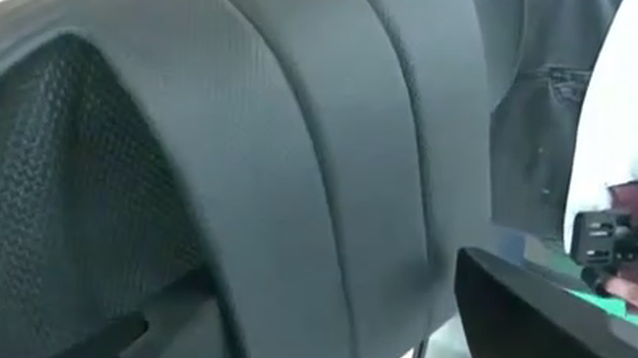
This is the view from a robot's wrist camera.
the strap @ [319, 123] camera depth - 89 millimeters.
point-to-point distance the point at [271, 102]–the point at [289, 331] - 41 millimeters.
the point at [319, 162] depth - 92 millimeters.
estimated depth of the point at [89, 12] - 78 millimeters.
